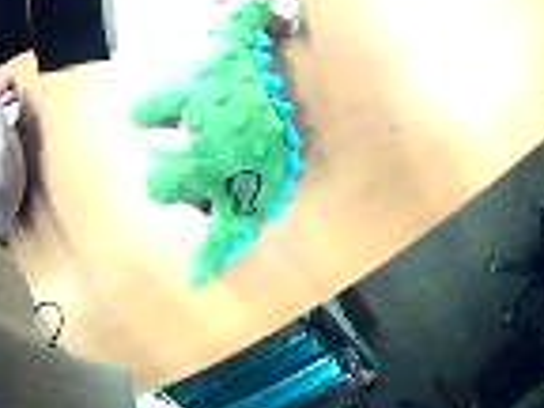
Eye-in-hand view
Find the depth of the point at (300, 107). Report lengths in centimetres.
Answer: 25.9
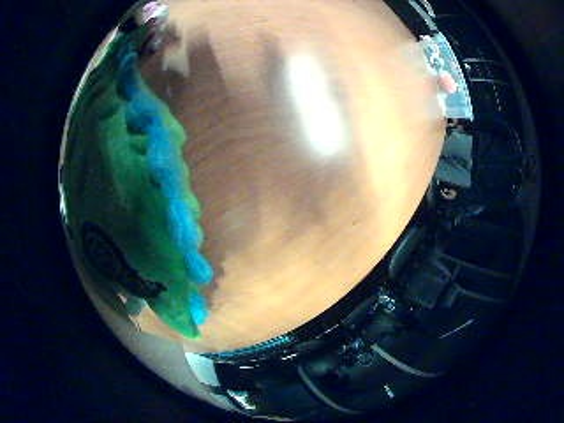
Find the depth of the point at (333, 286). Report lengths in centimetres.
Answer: 13.9
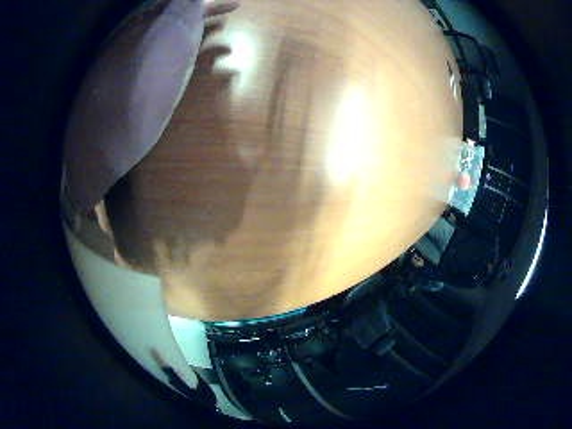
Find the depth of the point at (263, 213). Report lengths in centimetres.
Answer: 10.1
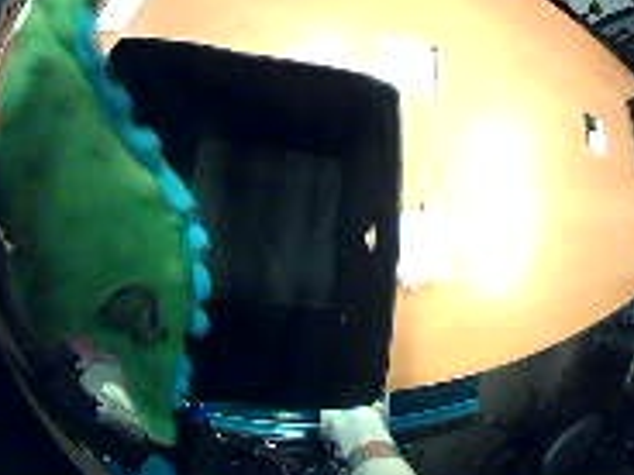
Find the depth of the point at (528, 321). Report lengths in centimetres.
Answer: 50.2
